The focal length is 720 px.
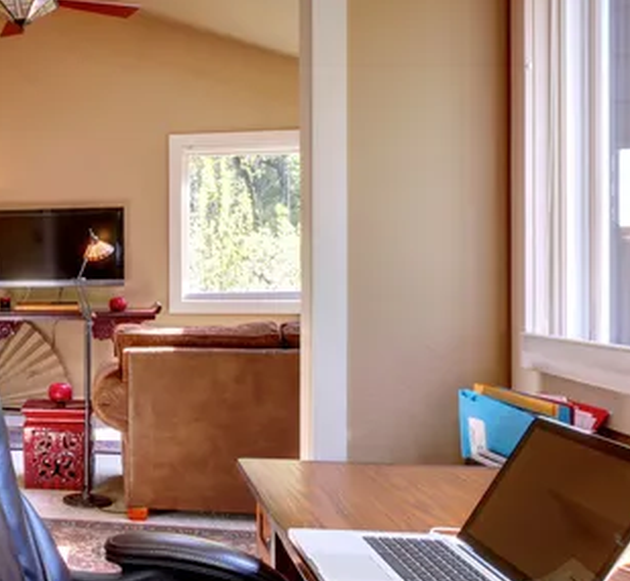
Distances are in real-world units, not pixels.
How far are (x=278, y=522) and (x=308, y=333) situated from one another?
914 mm

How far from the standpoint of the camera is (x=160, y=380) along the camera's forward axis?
330cm

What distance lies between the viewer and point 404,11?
2.13m

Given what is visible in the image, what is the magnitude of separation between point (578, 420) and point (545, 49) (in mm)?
1013

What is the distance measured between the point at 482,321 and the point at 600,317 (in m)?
0.32

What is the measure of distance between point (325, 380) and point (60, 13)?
4748 millimetres

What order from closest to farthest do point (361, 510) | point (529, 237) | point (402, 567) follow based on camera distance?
point (402, 567), point (361, 510), point (529, 237)

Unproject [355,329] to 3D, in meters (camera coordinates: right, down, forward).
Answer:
(0.11, 0.12, 2.15)

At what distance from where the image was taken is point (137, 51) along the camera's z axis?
5.66 meters

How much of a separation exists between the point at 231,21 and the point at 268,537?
4.27 m

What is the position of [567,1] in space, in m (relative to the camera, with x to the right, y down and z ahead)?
(0.67, -0.77, 2.02)

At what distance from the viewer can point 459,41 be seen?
2.14m

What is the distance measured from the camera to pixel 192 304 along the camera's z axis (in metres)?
5.59

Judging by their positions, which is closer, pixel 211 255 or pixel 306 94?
pixel 306 94

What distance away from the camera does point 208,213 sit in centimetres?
566

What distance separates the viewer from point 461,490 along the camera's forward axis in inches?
60.8

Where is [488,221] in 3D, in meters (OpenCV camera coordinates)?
(0.49, -0.20, 2.16)

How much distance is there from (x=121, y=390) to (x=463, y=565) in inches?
106

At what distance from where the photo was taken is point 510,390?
2.09m

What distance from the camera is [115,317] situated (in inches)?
205

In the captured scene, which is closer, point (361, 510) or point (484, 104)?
point (361, 510)

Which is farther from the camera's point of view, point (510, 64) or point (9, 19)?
point (9, 19)

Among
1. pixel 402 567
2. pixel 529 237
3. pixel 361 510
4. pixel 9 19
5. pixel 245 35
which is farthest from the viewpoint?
pixel 245 35
